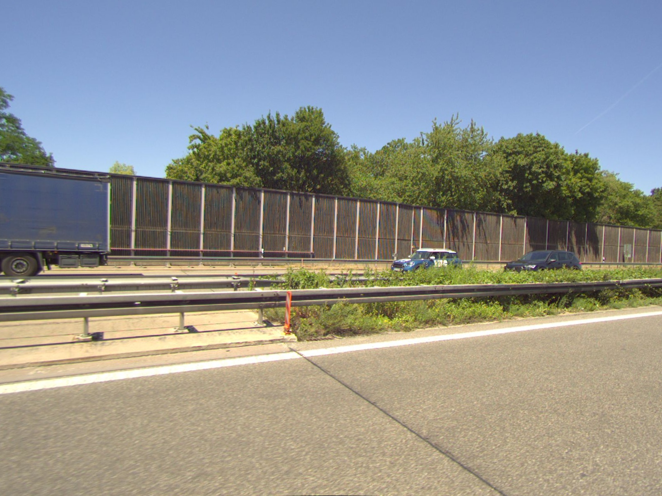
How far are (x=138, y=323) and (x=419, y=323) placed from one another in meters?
5.32

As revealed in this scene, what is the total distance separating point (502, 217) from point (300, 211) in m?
24.1

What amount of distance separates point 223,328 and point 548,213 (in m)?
47.6

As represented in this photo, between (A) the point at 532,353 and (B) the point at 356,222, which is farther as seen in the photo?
(B) the point at 356,222

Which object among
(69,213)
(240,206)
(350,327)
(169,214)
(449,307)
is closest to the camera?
(350,327)

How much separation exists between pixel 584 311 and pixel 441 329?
531 centimetres

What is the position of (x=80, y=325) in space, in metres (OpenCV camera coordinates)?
(-3.63, 1.08, 5.90)

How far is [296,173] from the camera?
29.9 meters

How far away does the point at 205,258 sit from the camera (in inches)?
996

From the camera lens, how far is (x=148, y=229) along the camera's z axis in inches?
692

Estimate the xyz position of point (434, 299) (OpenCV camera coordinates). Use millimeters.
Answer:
(2412, 1166, 9466)

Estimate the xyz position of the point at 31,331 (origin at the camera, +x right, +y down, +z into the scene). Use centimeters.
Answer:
(-458, 122, 623)

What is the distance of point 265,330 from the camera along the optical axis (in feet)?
22.2

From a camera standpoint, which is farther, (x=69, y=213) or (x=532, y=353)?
(x=69, y=213)

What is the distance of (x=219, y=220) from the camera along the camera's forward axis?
1062 inches

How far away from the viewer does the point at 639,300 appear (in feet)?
43.7

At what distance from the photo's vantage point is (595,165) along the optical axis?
163 feet

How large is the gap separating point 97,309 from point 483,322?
7.17 m

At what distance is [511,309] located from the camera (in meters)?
10.1

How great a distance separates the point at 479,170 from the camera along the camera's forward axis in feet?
129

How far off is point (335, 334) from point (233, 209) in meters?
21.5

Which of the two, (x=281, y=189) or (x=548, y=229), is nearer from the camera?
(x=281, y=189)

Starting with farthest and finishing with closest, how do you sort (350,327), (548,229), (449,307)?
(548,229)
(449,307)
(350,327)
